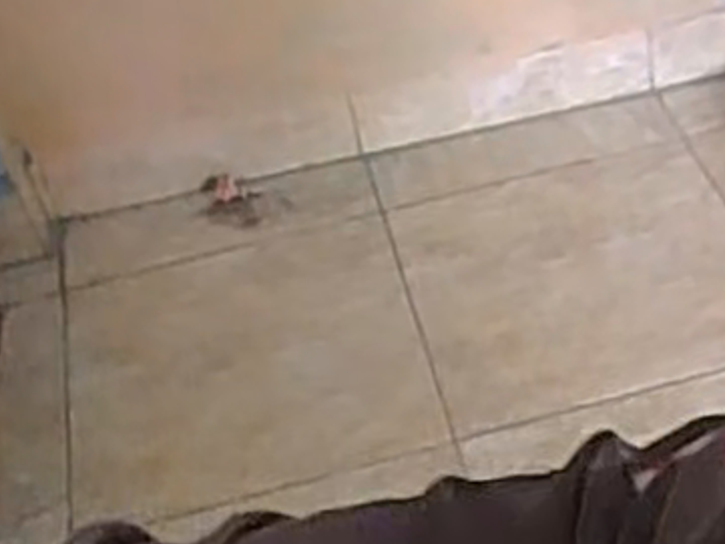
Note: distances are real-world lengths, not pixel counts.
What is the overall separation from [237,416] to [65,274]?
35.2 centimetres

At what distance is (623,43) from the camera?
1901 mm

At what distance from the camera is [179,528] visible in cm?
156.6

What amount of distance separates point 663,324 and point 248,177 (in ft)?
1.94

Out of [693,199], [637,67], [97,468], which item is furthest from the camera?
[637,67]

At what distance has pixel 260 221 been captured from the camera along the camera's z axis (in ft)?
6.08

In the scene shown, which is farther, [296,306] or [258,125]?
[258,125]

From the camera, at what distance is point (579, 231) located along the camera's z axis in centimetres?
176.3

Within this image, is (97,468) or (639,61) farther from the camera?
(639,61)

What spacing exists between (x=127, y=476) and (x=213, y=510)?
0.10m

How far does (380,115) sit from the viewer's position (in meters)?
1.90

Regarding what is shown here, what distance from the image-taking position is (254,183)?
75.15 inches

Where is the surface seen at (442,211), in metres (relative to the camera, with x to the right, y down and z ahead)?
(0.102, -0.076, 1.818)

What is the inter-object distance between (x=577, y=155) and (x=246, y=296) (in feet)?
1.56

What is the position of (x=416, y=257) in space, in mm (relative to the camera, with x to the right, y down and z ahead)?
(66, -17, 1752)

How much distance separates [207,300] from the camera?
173.4cm

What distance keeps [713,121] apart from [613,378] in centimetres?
43.6

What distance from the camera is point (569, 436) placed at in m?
1.55

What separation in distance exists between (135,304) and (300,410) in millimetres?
271

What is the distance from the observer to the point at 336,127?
1898 millimetres

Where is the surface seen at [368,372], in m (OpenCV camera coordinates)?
(0.008, 0.110, 1.619)

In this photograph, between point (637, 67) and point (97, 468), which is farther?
point (637, 67)

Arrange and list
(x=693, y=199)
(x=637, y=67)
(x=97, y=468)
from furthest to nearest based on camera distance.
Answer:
(x=637, y=67)
(x=693, y=199)
(x=97, y=468)
